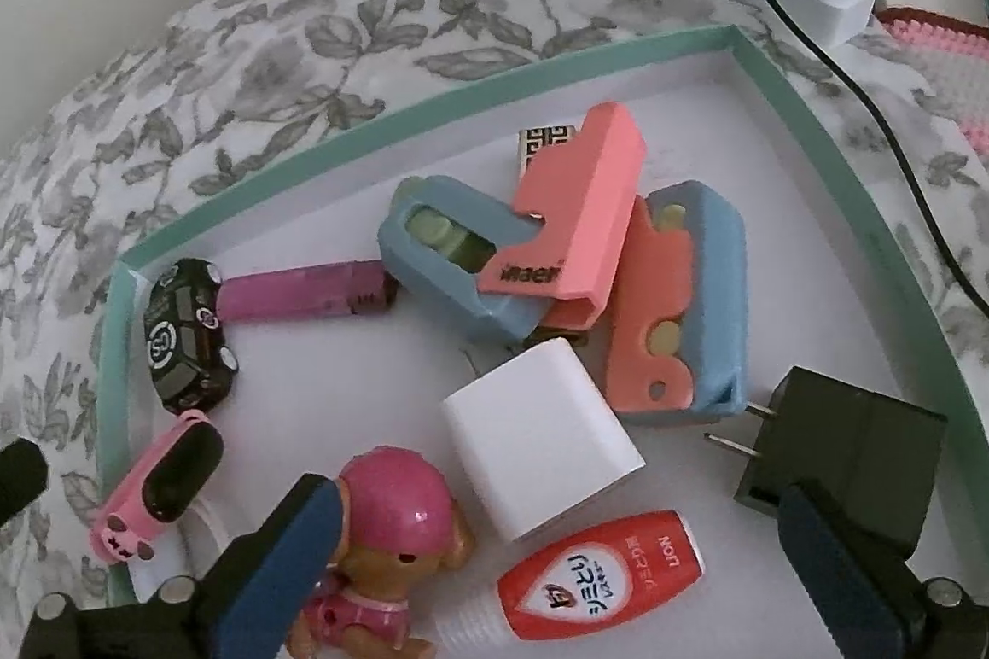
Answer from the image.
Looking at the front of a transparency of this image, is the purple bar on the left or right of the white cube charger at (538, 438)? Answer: Left
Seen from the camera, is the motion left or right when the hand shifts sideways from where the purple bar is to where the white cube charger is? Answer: Right
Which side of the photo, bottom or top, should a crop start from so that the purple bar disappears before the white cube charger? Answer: Top
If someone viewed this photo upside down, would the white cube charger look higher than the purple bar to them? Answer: Yes
